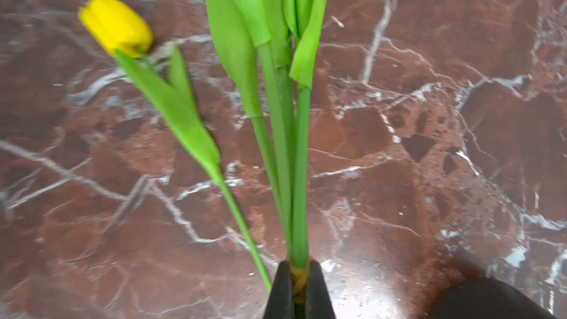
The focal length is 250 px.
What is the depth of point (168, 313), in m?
0.206
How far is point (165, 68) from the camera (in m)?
0.214
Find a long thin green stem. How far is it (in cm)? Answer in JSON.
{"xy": [240, 219], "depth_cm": 21.1}
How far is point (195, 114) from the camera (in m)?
0.208
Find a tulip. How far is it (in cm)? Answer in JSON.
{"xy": [114, 24], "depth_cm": 18.3}
